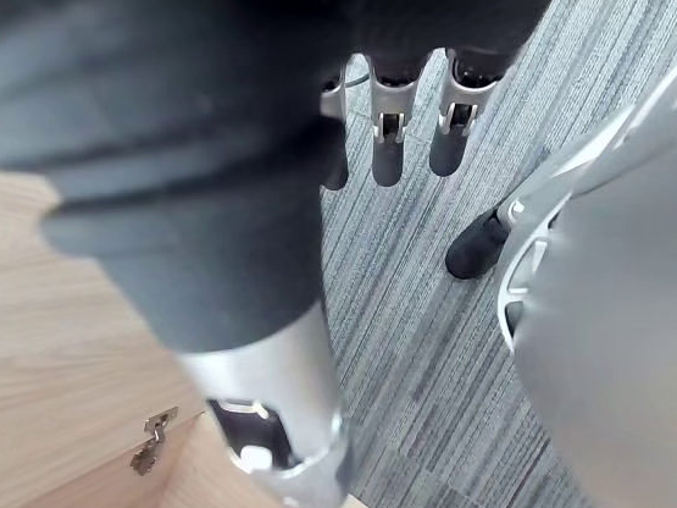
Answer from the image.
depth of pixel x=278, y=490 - 7 cm.
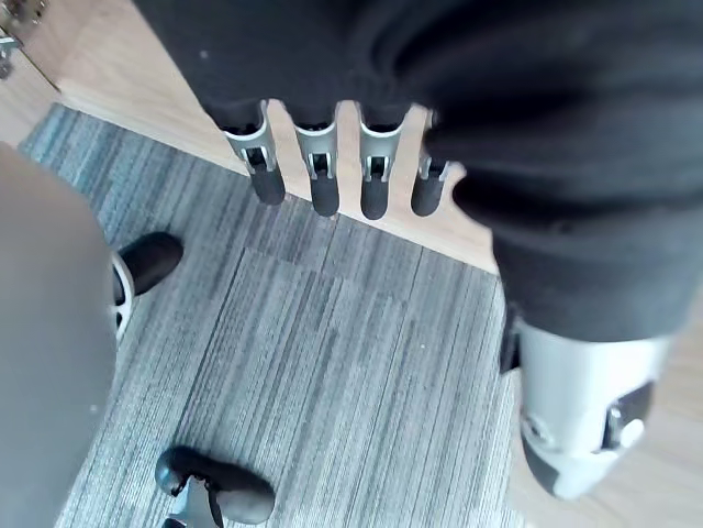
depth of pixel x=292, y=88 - 7 cm.
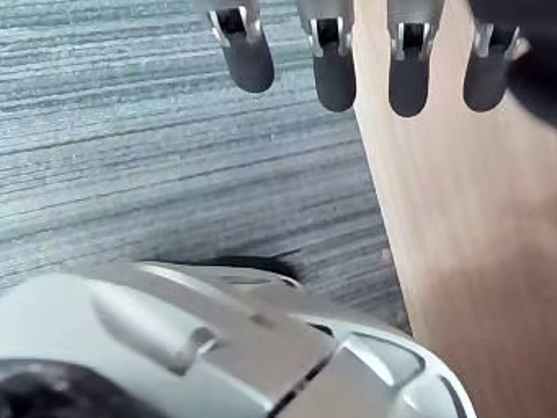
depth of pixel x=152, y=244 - 59 cm.
